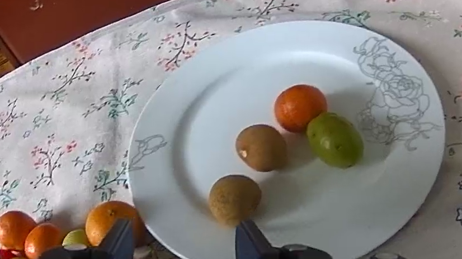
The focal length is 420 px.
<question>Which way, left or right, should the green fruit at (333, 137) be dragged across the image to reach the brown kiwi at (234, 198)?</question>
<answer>left</answer>
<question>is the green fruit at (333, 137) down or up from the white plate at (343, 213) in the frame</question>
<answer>up</answer>
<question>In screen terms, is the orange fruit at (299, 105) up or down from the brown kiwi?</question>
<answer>up</answer>
